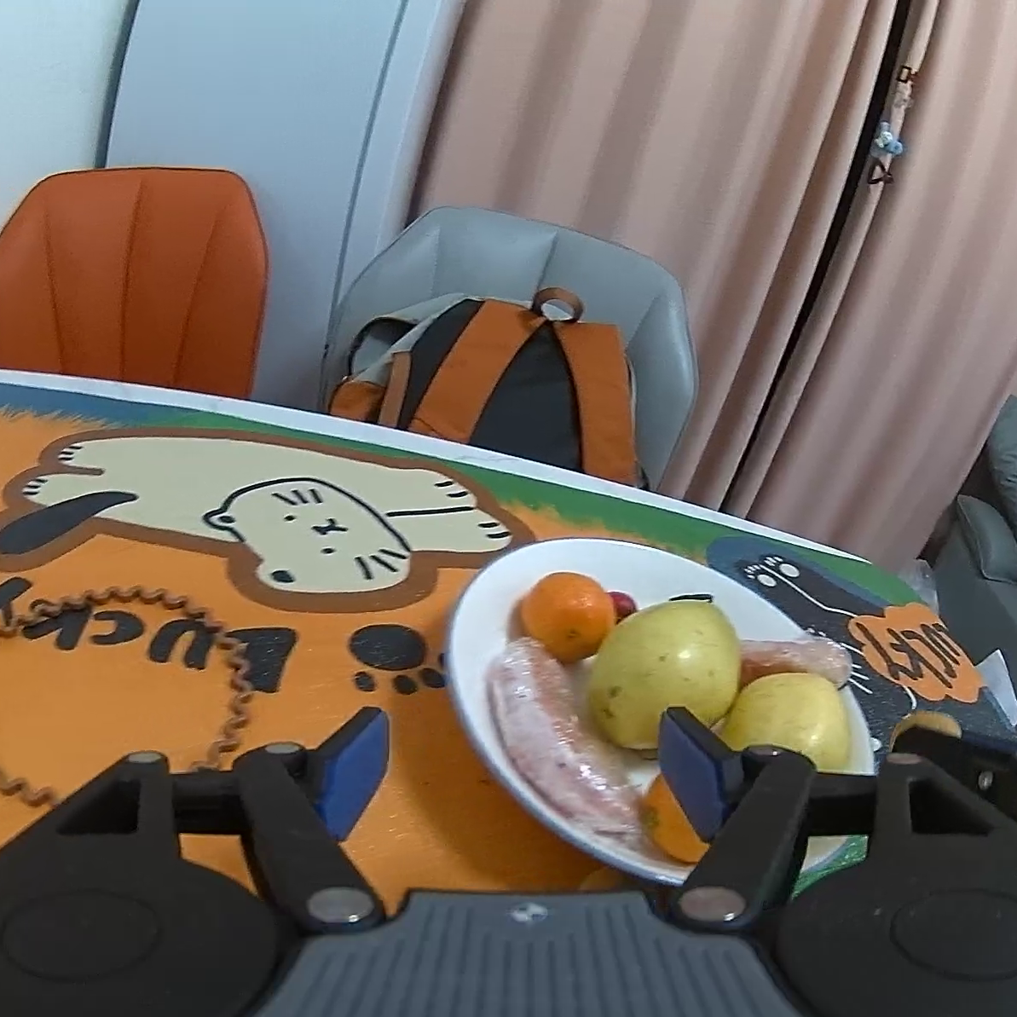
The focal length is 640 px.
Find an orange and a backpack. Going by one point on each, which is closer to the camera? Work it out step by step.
Orange: at (568, 613), depth ≈ 28.5 cm
Backpack: at (482, 371), depth ≈ 69.2 cm
Comparison: 28.5 < 69.2
Answer: orange
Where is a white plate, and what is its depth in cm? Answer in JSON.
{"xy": [649, 574], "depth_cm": 34.3}
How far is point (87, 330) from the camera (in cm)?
74.8
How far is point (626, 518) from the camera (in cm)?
46.1
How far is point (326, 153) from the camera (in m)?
0.806
